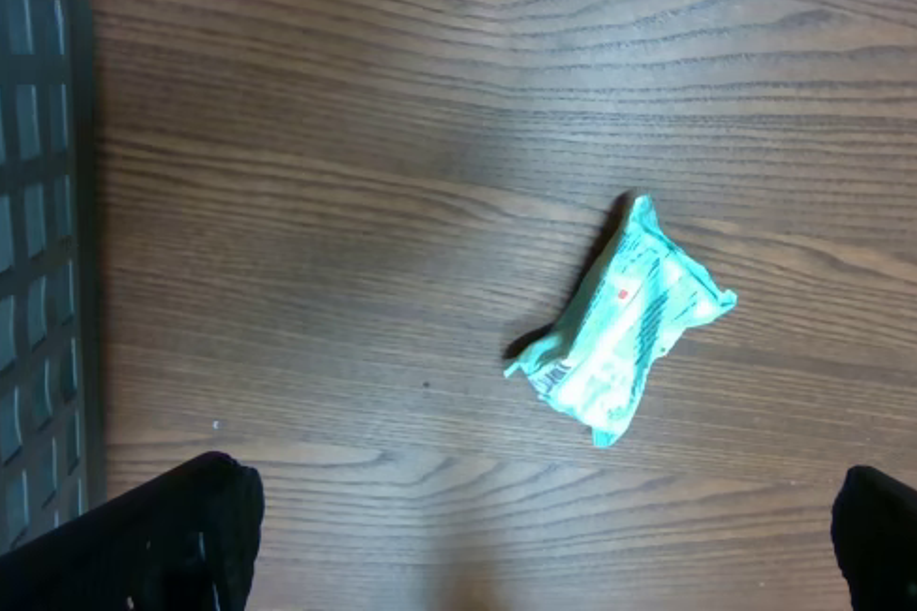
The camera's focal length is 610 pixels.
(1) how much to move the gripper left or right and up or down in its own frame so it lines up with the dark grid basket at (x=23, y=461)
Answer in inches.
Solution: 8.0 in to the left, 3.8 in down
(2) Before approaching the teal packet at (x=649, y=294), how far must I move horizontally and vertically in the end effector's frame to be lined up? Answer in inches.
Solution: 2.1 in to the right, 2.9 in down
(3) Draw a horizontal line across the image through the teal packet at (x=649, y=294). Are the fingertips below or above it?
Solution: below
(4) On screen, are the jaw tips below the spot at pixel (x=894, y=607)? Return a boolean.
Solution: false
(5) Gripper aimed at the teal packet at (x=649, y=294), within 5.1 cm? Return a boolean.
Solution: false
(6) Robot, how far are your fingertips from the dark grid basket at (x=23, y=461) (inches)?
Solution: 9.8 in
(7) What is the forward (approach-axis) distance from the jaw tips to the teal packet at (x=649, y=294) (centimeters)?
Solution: 20.5 cm
